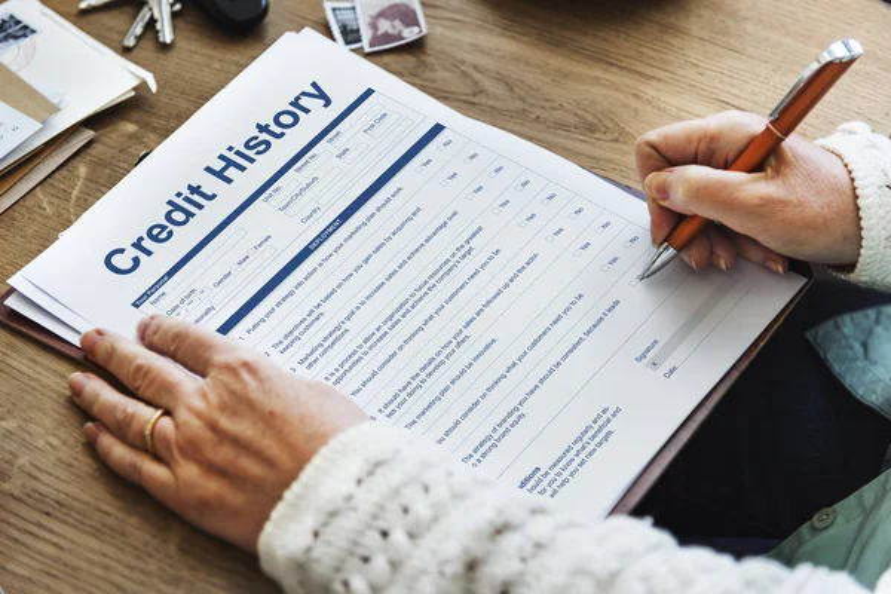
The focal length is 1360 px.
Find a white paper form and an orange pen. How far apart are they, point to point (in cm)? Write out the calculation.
White paper form: pixel (416, 275), depth ≈ 58.8 cm
Orange pen: pixel (768, 137), depth ≈ 57.4 cm
Offset in the image plane ≈ 16.0 cm
Depth offset = 58.8 - 57.4 = 1.4 cm
Distance = √(offset in the image plane² + depth offset²) = √(16.0² + 1.4²) = 16.1 cm
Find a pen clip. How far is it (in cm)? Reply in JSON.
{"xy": [818, 64], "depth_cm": 54.2}
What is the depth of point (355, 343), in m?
0.57
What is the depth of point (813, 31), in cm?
66.1
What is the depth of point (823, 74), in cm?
54.4
